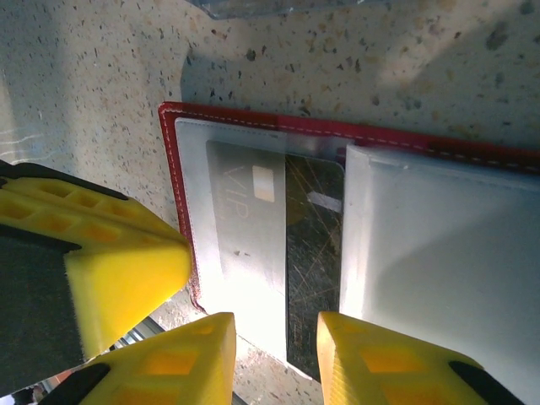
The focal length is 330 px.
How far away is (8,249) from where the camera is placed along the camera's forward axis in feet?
0.266

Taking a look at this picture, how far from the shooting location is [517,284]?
0.064 m

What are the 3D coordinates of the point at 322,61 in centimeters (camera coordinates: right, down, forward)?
(1.3, -3.7, 8.4)

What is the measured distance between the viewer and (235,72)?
0.105 metres

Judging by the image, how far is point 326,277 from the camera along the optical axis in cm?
10.3

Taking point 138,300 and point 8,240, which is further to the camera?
point 138,300

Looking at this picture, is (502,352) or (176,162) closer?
(502,352)

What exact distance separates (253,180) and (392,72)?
5.3 cm

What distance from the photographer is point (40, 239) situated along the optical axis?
85mm

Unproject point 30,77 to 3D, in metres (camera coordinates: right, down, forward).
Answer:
(-0.172, -0.092, 0.233)

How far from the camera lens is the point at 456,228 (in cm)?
6.8

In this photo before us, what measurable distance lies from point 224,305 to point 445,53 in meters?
0.127

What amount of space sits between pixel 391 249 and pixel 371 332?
2.0cm

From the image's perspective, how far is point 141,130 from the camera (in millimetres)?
158

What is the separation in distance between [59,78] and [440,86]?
8.57 inches

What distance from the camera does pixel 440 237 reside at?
0.071 m

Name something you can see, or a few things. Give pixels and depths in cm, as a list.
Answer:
- grey-silver credit card (253, 245): 12.0 cm

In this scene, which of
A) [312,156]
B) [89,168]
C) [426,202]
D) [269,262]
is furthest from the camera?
[89,168]
